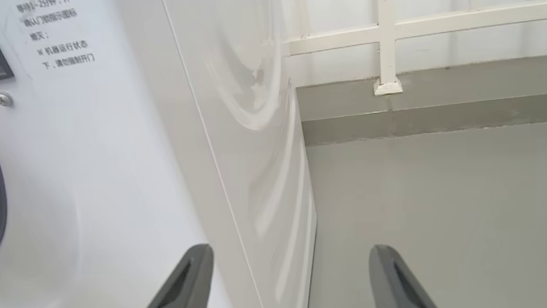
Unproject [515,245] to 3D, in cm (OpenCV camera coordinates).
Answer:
(41.5, 15.4, 65.0)

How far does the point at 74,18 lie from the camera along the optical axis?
19.9cm

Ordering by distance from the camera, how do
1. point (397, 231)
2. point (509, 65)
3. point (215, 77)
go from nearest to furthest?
point (215, 77)
point (397, 231)
point (509, 65)

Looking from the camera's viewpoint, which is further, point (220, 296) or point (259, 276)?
point (259, 276)

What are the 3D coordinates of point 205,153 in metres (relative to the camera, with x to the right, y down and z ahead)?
(-0.047, 0.000, 0.273)

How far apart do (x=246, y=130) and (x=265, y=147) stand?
0.067 metres

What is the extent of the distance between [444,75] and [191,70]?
1.126 metres

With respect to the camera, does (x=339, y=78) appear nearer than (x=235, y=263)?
No

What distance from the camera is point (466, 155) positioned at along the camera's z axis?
3.075 feet

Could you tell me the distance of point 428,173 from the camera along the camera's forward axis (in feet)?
2.944

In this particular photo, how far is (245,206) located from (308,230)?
379 mm

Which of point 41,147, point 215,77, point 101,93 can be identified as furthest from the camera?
point 215,77

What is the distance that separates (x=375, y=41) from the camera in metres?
1.132

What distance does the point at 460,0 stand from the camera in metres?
1.085

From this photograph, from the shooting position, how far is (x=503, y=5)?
106.5 centimetres

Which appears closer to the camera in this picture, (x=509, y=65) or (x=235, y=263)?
(x=235, y=263)

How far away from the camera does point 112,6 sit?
0.197 meters

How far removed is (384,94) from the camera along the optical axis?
3.854 ft

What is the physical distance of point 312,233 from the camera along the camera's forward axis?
740 mm

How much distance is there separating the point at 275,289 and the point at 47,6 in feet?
1.066

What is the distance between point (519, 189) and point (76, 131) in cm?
82.0

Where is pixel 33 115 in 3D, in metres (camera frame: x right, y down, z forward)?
(-0.146, -0.023, 0.247)
